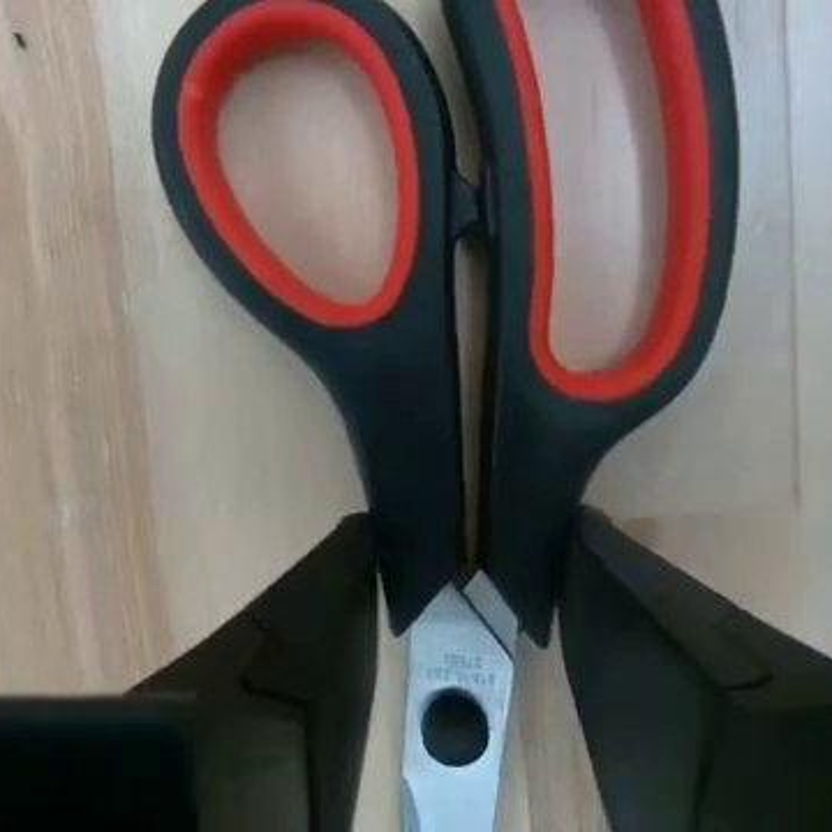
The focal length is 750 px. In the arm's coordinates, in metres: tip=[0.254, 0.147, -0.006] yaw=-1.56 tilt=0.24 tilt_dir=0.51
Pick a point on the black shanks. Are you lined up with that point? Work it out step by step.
Black shanks: at (424, 546)
Where the gripper would land: (461, 545)
Gap right in the image: about -0.005 m
Gap up in the image: about 0.002 m
Image right, in the arm's axes = (cos(yaw), sin(yaw)) = (cos(-1.56), sin(-1.56)) = (0.011, -1.000)
Image up, in the arm's axes = (-sin(yaw), cos(yaw)) = (1.000, 0.011)
Move = gap right * image right + gap up * image up = -0.005 * (0.011, -1.000) + 0.002 * (1.000, 0.011) = (0.002, 0.005) m
Goal = tip + move = (0.254, 0.147) + (0.002, 0.005) = (0.256, 0.152) m
Distance to move = sqrt(0.002^2 + 0.005^2) = 0.005 m
Lined up (within 0.02 m)? 0.005 < 0.02, so yes
